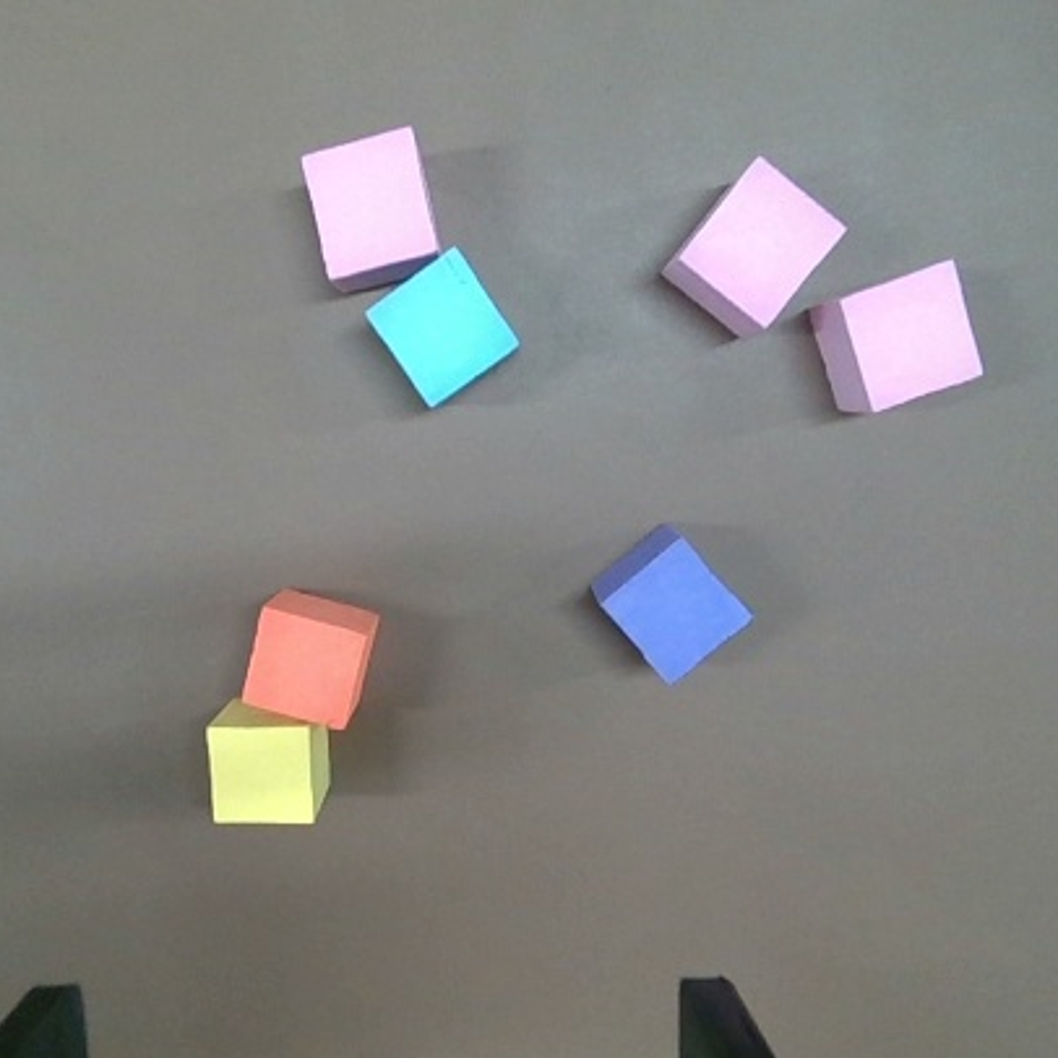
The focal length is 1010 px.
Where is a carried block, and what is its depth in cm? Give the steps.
Location: (663, 598)
Edge pixels: (630, 636), (710, 569)
Span in the image = sqrt((710 - 630)^2 + (636 - 569)^2) = 104 px
True span: about 5.6 cm
Depth = focal length * true span / span in the image = 1010 * 5.6 / 104 = 54.4 cm
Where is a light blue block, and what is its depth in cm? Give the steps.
Location: (441, 327)
Edge pixels: (410, 280), (477, 376)
Span in the image = sqrt((477 - 410)^2 + (376 - 280)^2) = 117 px
True span: about 6.0 cm
Depth = focal length * true span / span in the image = 1010 * 6.0 / 117 = 51.8 cm
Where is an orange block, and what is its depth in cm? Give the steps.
Location: (308, 657)
Edge pixels: (255, 644), (364, 672)
Span in the image = sqrt((364 - 255)^2 + (672 - 644)^2) = 113 px
True span: about 6.4 cm
Depth = focal length * true span / span in the image = 1010 * 6.4 / 113 = 57.2 cm
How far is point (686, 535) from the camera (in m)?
0.604
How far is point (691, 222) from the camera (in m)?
0.565
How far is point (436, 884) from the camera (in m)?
0.665
